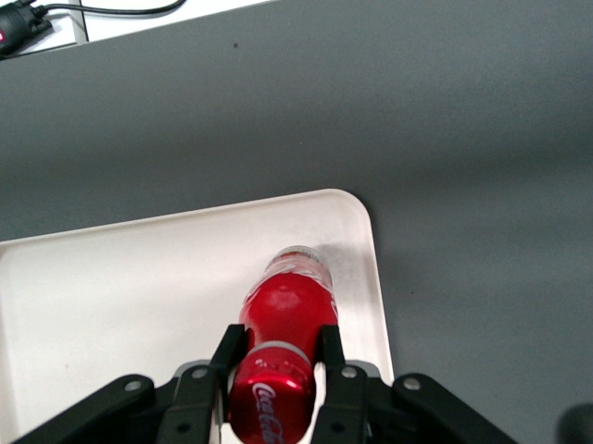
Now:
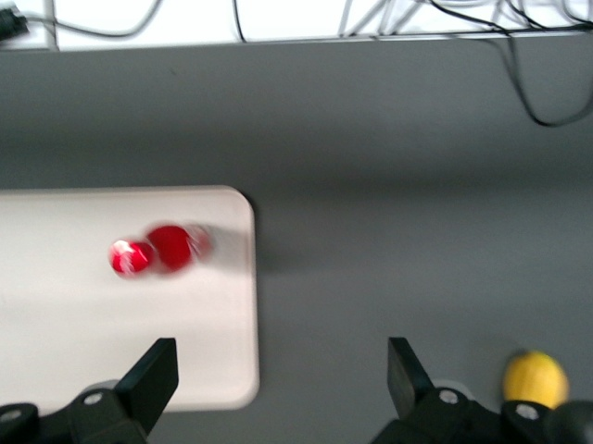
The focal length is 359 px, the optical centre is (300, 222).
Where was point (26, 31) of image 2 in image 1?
[48, 27]
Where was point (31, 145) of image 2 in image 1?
[72, 171]
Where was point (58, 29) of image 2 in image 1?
[85, 15]
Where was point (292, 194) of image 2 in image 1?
[421, 188]
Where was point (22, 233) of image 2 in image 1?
[76, 285]
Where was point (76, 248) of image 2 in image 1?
[143, 296]
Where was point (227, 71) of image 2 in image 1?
[309, 32]
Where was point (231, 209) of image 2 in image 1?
[340, 220]
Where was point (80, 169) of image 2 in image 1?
[135, 193]
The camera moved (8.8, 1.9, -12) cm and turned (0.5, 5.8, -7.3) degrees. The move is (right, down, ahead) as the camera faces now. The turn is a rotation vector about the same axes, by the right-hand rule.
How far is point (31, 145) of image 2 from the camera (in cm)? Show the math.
In image 1: (72, 171)
Lens distortion: small
Without the rotation = (72, 171) rotated by (-0.5, -5.8, 7.3) degrees = (27, 138)
Parallax in y = 138 - 145 = -7 px, too small to triangulate
Depth ~ 42.8 cm
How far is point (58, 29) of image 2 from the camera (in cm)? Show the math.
In image 1: (85, 15)
Lens distortion: small
Without the rotation = (85, 15) rotated by (-0.5, -5.8, 7.3) degrees = (64, -24)
Parallax in y = -24 - 29 = -53 px
Pixels from centre = -24 - 222 = -246 px
Depth = (focal length * move down - pixels from centre * move ahead) / parallax = (359 * 1.9 - (-246) * (-12)) / (-53) = (682.1 - 2952) / (-53) = -2269.9 / (-53) = 42.8 cm
